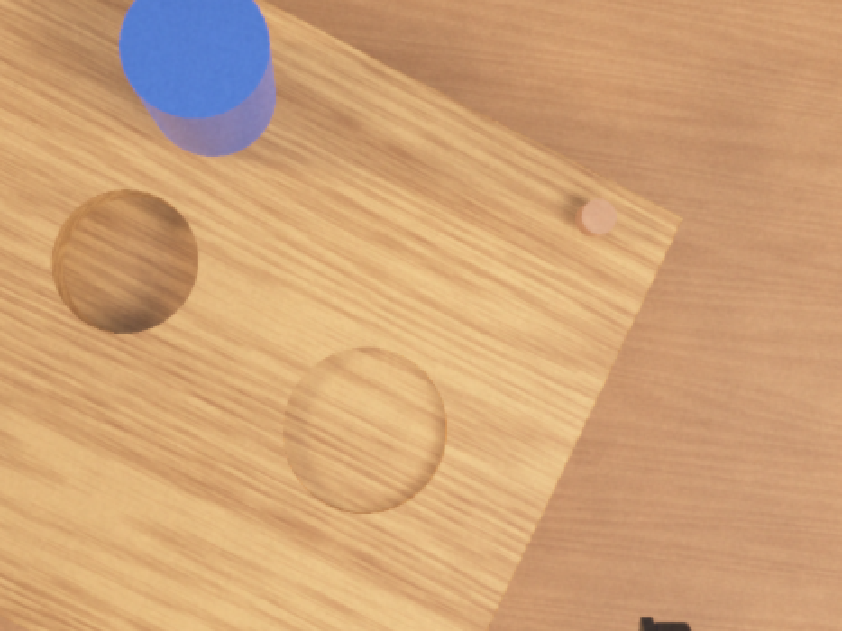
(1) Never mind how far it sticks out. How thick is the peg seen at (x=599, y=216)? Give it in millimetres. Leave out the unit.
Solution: 9
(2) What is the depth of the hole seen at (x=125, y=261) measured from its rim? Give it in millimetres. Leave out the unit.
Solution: 15
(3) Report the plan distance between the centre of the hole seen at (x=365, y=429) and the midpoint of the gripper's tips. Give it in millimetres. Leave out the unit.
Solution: 27
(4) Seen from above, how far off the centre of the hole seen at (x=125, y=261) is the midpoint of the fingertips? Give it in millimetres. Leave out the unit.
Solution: 81
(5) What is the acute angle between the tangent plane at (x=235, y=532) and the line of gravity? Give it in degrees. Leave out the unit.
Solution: 90
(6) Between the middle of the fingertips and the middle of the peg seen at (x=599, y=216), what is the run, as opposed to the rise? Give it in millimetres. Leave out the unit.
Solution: 107
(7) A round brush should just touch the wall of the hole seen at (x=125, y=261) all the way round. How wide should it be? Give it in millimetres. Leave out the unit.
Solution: 37
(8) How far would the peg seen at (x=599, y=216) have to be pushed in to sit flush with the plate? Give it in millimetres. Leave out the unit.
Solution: 8
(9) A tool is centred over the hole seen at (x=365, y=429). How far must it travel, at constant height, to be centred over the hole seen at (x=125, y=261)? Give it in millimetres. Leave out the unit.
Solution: 75
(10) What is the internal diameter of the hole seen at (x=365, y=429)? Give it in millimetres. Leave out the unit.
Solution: 42
